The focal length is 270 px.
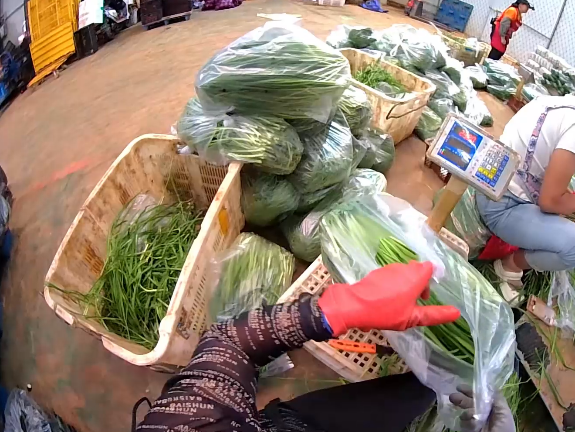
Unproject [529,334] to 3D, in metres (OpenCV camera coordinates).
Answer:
(0.802, 0.433, 0.563)

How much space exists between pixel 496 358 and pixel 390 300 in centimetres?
23.5

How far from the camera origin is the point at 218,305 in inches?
26.55

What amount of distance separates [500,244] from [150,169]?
4.506 feet

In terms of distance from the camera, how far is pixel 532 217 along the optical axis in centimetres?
54.7

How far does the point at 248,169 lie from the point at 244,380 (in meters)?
0.69

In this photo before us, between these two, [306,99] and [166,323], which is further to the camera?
[306,99]

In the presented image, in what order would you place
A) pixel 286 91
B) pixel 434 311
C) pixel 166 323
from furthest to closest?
1. pixel 286 91
2. pixel 166 323
3. pixel 434 311

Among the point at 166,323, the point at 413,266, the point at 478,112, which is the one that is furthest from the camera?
the point at 478,112

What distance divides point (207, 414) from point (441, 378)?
1.214 feet

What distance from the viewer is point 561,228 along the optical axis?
46.9 centimetres

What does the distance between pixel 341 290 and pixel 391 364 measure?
16.92 inches

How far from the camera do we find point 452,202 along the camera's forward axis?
0.69 metres

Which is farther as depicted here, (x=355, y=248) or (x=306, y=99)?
(x=306, y=99)

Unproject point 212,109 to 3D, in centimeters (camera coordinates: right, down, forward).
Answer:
(-23.1, -30.4, 72.2)

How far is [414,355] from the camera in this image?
36.1 cm

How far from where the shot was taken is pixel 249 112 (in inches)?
29.36

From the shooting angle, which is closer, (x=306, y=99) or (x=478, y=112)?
(x=306, y=99)

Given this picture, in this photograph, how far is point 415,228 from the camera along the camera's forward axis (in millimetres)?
409

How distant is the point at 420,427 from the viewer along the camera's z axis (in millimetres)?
499

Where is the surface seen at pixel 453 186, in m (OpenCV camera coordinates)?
(0.481, -0.084, 0.669)

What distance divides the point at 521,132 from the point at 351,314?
32.47 inches

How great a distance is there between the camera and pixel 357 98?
0.85 metres
